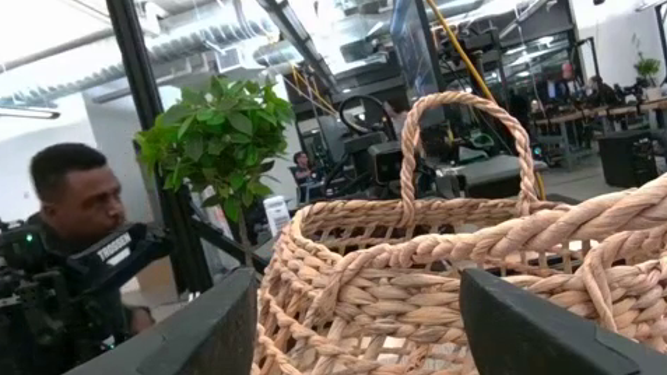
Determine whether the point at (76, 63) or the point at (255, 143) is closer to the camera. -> point at (255, 143)
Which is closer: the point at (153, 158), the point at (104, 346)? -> point at (153, 158)
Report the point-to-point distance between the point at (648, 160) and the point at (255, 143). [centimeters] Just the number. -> 494.8
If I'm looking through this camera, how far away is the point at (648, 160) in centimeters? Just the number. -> 442.7
